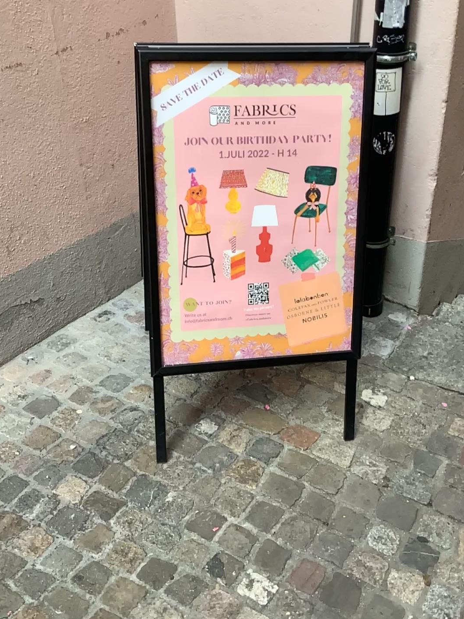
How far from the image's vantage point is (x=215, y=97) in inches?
71.6

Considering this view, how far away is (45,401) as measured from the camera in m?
2.27

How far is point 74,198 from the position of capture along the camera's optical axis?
2.47m

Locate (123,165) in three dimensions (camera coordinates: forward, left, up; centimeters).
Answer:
(259, 41, 54)

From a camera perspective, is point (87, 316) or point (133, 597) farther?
point (87, 316)

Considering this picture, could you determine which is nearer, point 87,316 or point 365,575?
point 365,575

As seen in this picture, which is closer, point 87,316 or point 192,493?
point 192,493

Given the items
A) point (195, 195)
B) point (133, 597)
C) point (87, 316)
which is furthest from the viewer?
point (87, 316)

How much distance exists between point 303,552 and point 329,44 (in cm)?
135

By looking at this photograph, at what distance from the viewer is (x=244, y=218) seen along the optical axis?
1.92 metres

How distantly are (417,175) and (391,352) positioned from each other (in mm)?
659

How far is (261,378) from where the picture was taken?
2442mm

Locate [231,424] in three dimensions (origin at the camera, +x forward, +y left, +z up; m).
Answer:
(2.22, 0.00, -0.36)

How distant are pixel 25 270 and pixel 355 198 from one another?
3.78ft

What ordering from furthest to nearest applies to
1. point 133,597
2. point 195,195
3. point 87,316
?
point 87,316
point 195,195
point 133,597

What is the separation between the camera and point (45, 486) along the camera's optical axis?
6.42ft

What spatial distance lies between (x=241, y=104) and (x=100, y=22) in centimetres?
79

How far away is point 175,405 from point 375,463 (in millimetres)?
653

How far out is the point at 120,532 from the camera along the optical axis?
183 cm

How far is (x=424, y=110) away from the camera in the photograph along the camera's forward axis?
7.56 ft

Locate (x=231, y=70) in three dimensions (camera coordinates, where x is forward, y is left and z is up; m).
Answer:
(1.81, 0.00, 0.62)

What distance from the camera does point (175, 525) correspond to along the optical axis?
1.86 m

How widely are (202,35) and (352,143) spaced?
3.26 feet
